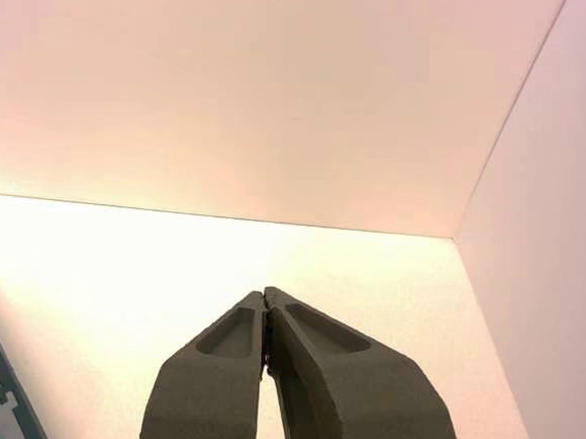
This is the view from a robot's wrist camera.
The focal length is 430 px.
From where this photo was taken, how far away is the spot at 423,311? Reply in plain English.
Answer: 520 millimeters.
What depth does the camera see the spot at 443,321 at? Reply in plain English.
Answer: It's roughly 512 millimeters from the lens.
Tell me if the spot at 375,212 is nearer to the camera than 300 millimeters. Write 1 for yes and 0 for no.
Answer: 0
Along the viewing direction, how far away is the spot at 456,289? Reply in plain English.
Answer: I'd estimate 554 millimeters.
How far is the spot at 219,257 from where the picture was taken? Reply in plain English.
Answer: Roughly 540 millimeters from the viewpoint.
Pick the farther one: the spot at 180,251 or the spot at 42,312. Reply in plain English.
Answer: That's the spot at 180,251.
